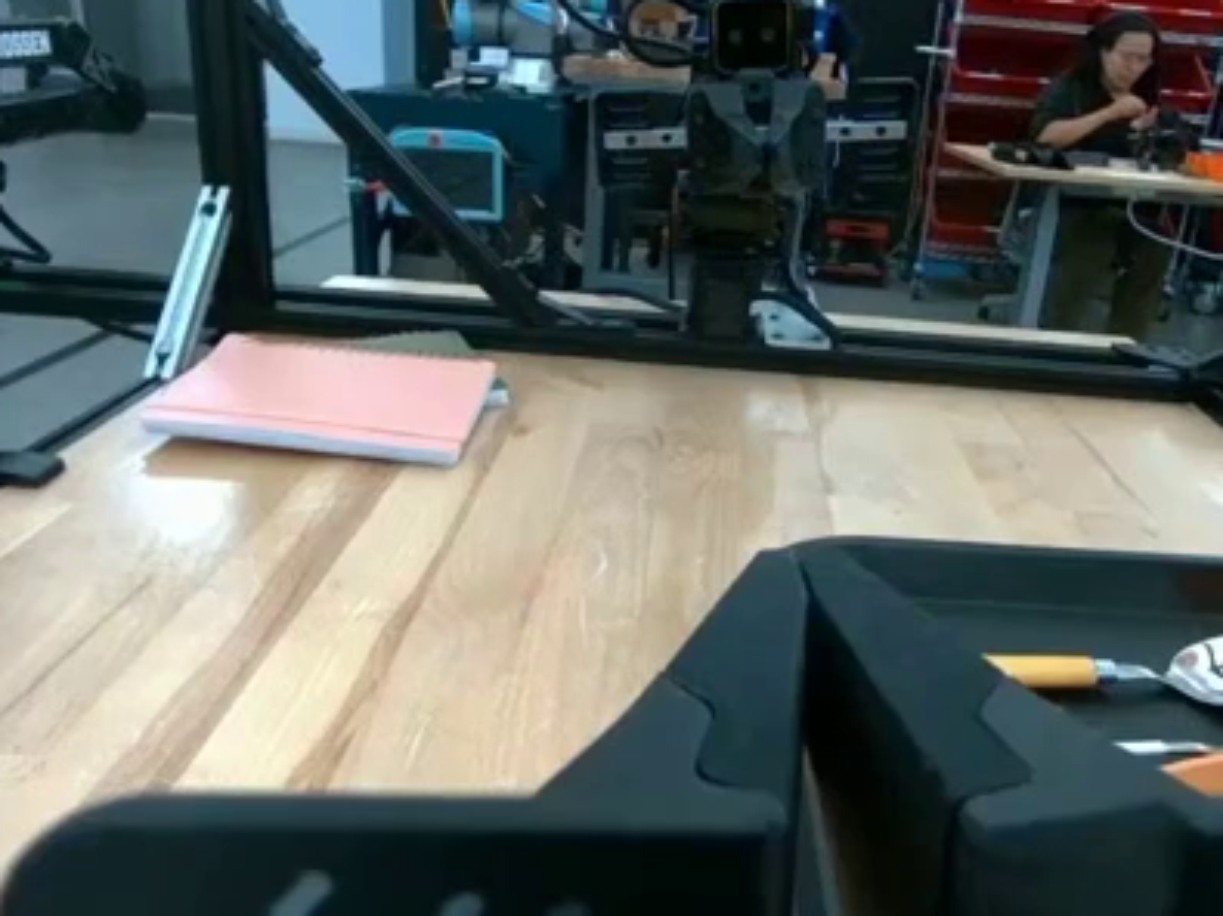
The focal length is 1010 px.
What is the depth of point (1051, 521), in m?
0.546
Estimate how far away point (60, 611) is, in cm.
39.6
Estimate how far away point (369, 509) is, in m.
0.496
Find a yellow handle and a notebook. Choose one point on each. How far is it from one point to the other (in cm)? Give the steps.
Yellow handle: pixel (1057, 669), depth ≈ 38.9 cm
Notebook: pixel (280, 394), depth ≈ 58.8 cm
Difference across the image ≈ 40.0 cm
Depth difference = 58.8 - 38.9 = 19.9 cm
Total distance = √(difference across the image² + depth difference²) = √(40.0² + 19.9²) = 44.7 cm
